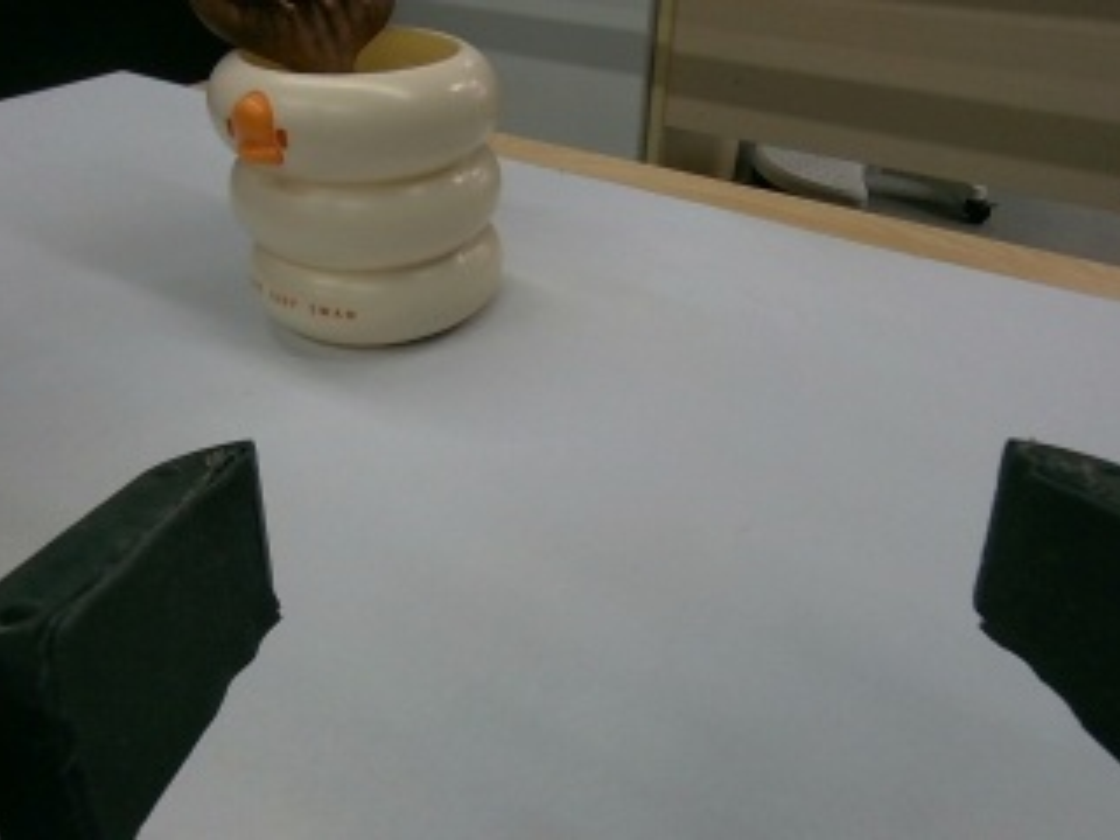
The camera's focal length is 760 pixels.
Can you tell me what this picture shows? A cream-coloured ringed container with an orange beak-like detail and something brown sticking out of its top stands on a white surface, with two dark gripper fingers in the foreground.
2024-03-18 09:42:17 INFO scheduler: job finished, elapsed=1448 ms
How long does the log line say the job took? The job took 1448 ms.
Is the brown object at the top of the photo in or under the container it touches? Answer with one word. In
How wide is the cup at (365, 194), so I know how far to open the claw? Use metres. about 0.095 meters
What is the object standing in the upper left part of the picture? A cream ringed cup or pot
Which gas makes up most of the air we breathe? Nitrogen
